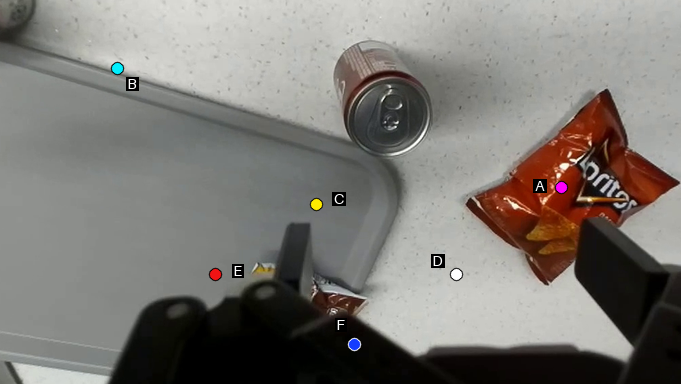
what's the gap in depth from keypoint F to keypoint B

Approx. 11.6 in

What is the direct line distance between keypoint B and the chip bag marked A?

Approx. 14.8 in

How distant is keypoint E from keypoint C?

Approx. 4.8 in

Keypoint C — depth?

Approx. 17.8 in

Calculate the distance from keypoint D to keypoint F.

Approx. 17.0 in

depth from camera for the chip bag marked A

Approx. 16.8 in

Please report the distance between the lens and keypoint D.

Approx. 19.8 in

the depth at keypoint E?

Approx. 18.8 in

